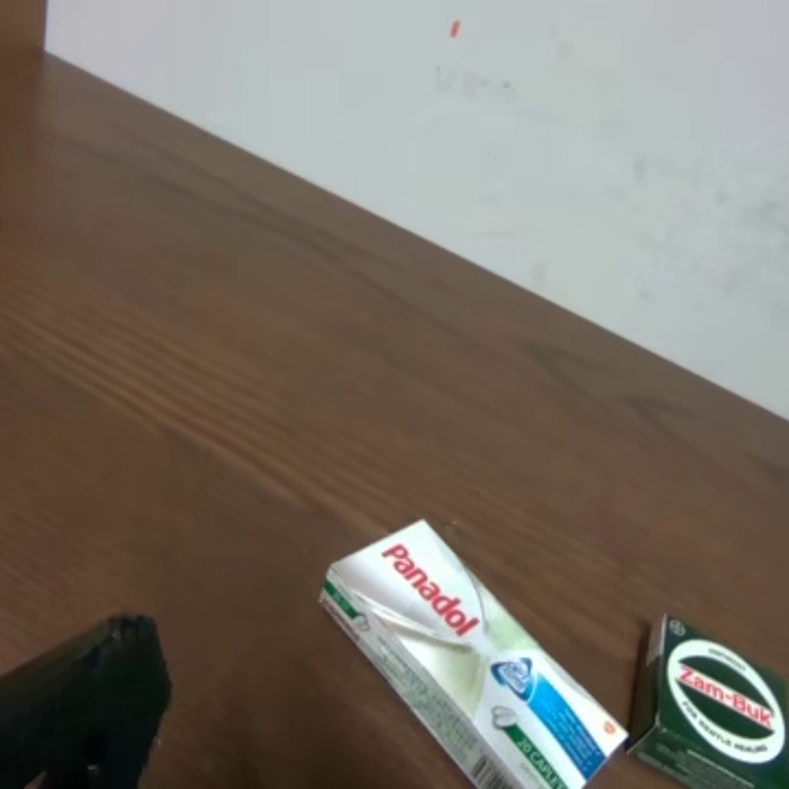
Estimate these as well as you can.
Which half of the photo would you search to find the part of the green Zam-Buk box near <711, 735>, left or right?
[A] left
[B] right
B
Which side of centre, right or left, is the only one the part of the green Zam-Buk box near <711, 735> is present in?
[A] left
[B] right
B
